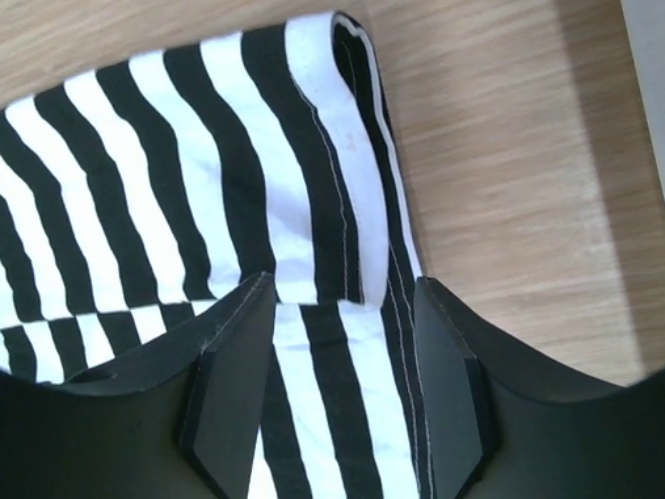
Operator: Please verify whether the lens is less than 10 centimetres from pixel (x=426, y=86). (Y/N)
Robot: N.
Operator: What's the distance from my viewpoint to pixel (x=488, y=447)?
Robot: 7.2 centimetres.
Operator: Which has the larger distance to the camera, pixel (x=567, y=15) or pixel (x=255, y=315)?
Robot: Pixel (x=567, y=15).
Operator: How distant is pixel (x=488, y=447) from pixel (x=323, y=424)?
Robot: 18.8 centimetres.
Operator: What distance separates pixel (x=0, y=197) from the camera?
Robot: 27.4 centimetres.
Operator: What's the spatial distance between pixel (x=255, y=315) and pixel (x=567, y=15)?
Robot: 15.1 centimetres.
